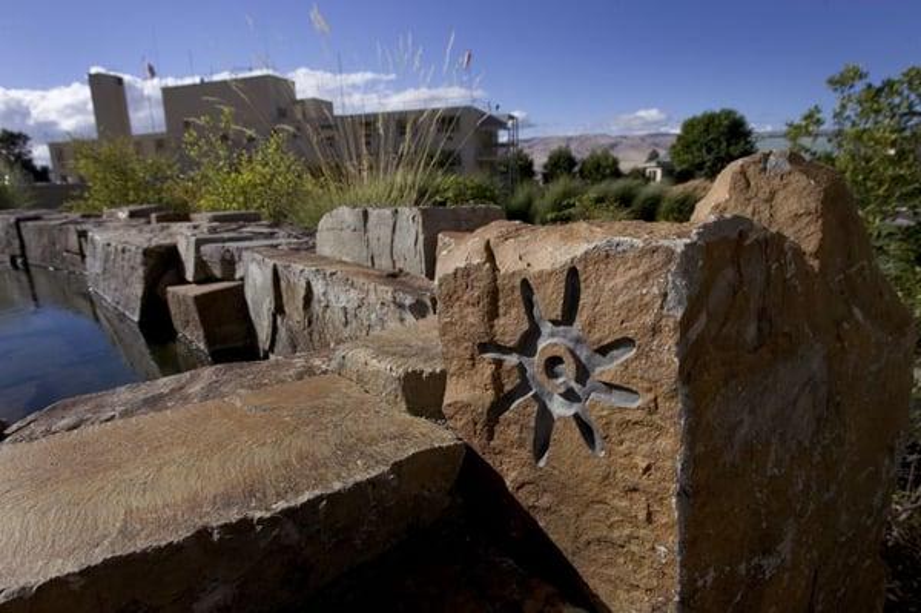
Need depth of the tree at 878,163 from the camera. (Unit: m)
Around 4.07 m
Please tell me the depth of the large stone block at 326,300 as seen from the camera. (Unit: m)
Around 3.49 m
